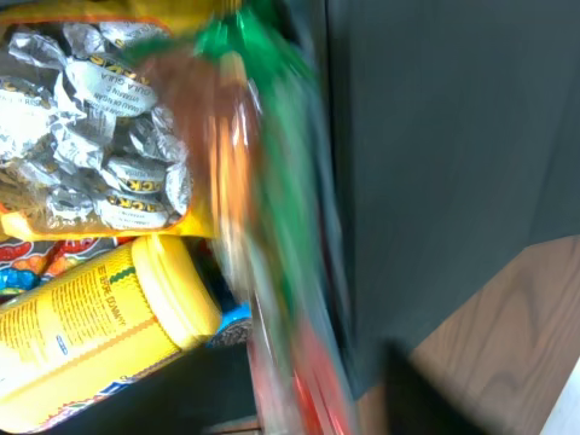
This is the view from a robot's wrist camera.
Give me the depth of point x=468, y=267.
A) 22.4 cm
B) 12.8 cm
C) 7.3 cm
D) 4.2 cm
A
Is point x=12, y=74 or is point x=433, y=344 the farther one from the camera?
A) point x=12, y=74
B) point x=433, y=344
B
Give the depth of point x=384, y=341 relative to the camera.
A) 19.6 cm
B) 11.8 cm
A
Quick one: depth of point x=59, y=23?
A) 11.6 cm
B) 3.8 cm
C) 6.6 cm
A
